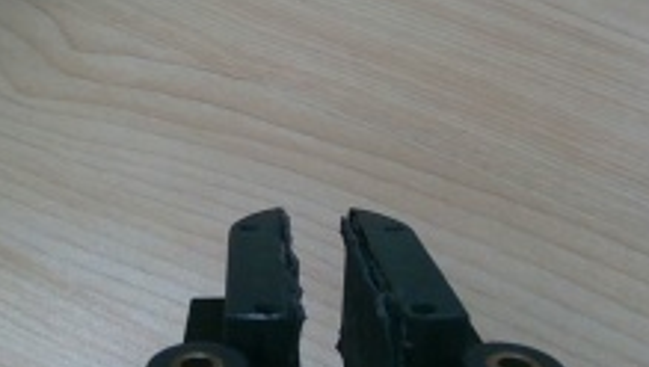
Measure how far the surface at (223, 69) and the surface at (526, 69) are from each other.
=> Approximately 9.8 cm.
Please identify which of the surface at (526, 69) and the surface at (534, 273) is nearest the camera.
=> The surface at (534, 273).
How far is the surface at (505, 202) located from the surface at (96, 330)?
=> Approximately 11.6 cm.
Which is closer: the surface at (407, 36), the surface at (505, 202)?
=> The surface at (505, 202).
